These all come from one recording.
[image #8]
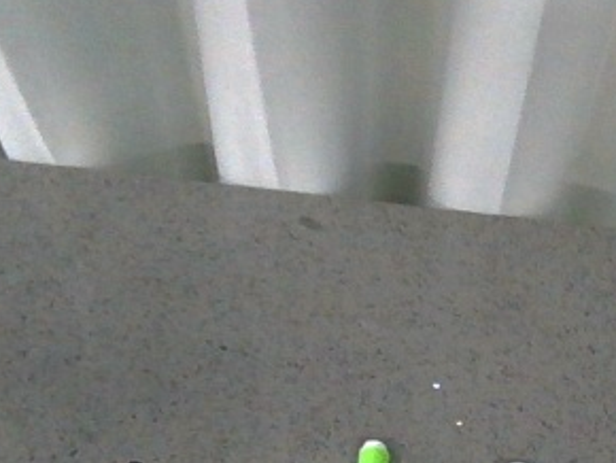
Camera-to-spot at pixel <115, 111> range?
587mm.
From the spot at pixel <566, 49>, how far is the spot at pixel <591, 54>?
25mm.
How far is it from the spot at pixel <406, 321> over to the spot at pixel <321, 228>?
91mm.
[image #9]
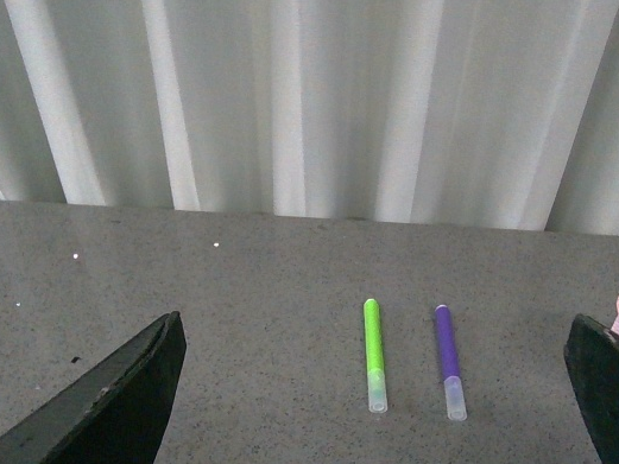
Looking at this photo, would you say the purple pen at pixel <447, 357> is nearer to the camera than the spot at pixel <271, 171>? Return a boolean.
True
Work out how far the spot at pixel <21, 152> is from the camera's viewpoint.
688mm.
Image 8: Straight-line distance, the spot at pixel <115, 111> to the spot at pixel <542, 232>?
292mm.
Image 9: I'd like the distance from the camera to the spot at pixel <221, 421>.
388mm.
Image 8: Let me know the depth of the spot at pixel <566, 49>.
461mm.
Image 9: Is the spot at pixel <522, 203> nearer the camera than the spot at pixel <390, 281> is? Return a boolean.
False
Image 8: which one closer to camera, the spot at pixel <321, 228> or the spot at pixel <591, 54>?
The spot at pixel <591, 54>.
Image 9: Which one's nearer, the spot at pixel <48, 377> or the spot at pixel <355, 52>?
The spot at pixel <48, 377>.
